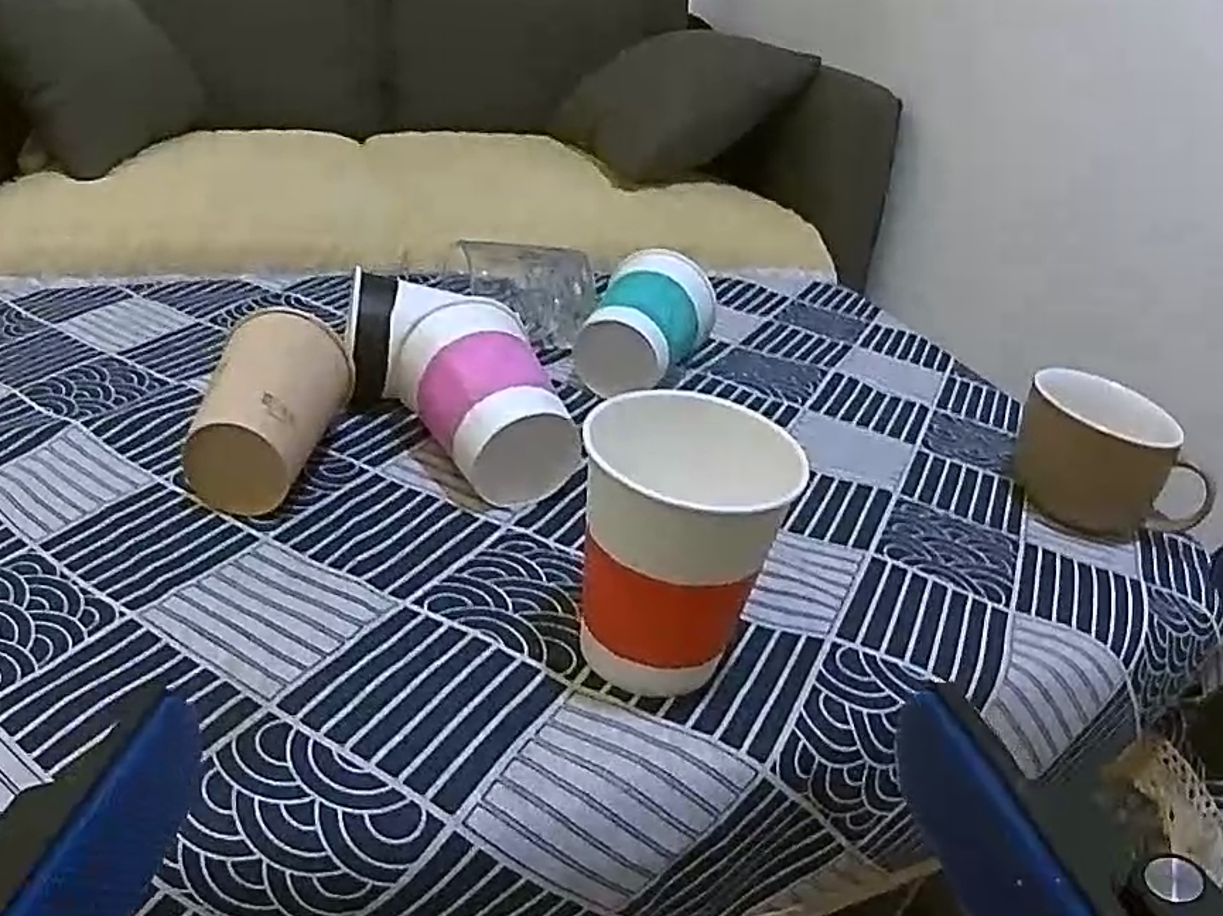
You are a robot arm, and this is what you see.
Would it be wrong to say the brown cup at 1096,460 is in the right half of the picture? No.
If you cut the photo vertically between the red-banded cup at 694,479 and the brown cup at 1096,460, would the brown cup at 1096,460 be on the left-hand piece? No.
Suppose a robot drags the blue-and-white patterned cloth at 427,799 a little to the left. Relative to the image, is that toward the centre or away from the centre? Away from the centre.
